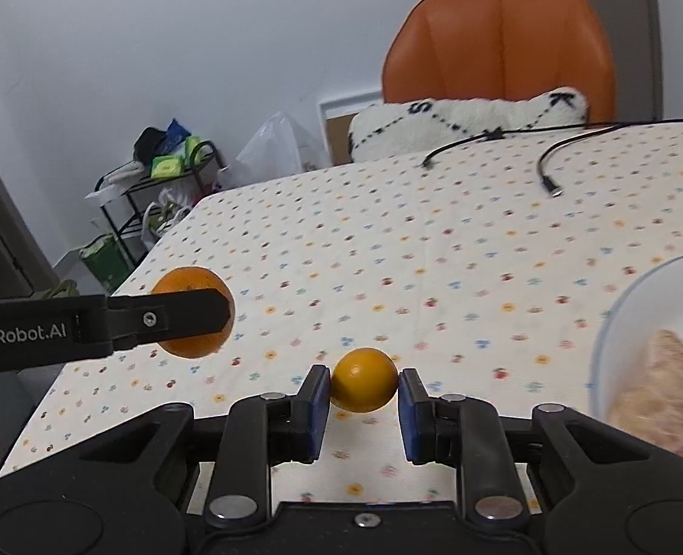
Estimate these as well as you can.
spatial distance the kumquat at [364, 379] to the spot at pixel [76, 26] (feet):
7.5
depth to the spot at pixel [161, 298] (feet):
0.5
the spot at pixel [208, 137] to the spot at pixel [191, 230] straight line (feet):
5.0
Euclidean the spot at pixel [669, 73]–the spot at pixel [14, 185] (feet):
11.0
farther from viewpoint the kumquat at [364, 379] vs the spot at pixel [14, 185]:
spot at pixel [14, 185]
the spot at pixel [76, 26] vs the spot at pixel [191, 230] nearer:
spot at pixel [191, 230]
